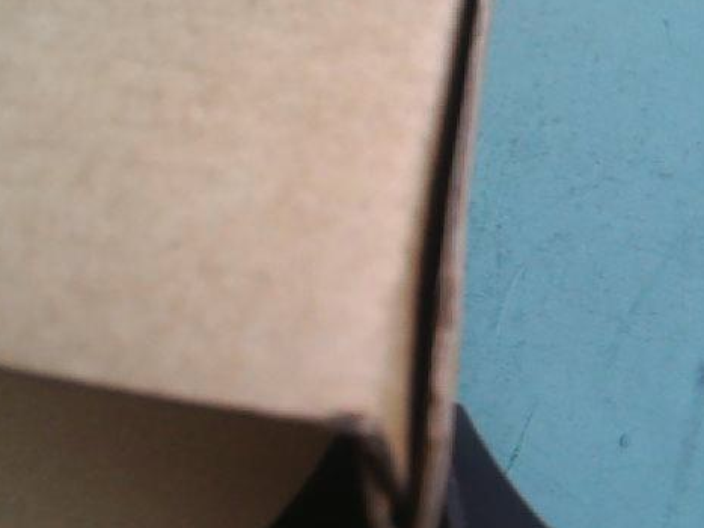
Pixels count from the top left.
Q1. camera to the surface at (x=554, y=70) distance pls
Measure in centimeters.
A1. 29.5

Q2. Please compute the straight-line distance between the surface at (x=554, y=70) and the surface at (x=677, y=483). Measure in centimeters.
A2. 16.2

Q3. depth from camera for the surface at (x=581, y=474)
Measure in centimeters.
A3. 24.4

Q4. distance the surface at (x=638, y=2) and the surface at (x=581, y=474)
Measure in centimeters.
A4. 19.3

